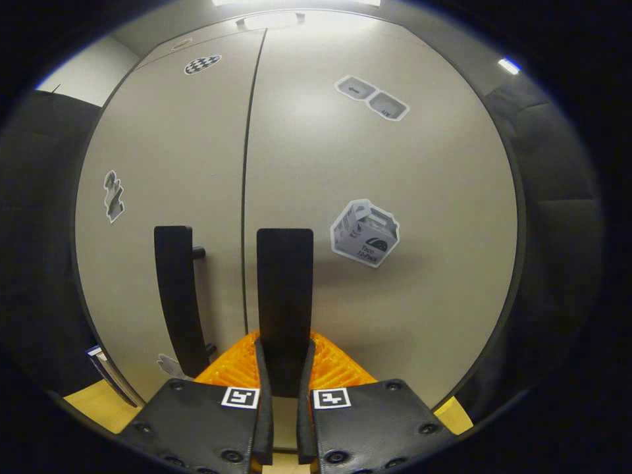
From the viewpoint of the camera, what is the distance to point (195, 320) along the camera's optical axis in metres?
0.108

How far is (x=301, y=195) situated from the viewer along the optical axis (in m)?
0.136

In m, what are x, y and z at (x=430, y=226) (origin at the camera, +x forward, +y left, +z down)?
(0.136, -0.082, -0.009)

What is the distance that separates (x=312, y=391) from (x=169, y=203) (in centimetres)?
16.9

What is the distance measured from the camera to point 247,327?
0.461 ft

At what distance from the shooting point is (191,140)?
0.437 ft

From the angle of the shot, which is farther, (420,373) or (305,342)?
(420,373)

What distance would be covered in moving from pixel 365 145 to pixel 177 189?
146mm

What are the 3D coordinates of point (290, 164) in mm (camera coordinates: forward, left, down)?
(135, 16, -56)

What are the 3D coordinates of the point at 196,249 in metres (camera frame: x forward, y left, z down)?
(0.130, 0.082, 0.010)

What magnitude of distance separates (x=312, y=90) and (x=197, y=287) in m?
0.198

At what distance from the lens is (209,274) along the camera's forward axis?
138mm

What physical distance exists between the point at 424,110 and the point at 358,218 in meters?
0.126

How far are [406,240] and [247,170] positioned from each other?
0.122 meters

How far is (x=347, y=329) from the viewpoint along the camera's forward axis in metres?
0.139

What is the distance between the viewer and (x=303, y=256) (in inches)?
3.99

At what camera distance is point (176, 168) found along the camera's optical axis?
0.135 metres

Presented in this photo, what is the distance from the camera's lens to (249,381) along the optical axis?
2.78 inches

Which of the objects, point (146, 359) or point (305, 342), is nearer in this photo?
point (305, 342)

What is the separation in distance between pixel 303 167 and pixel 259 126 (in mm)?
51
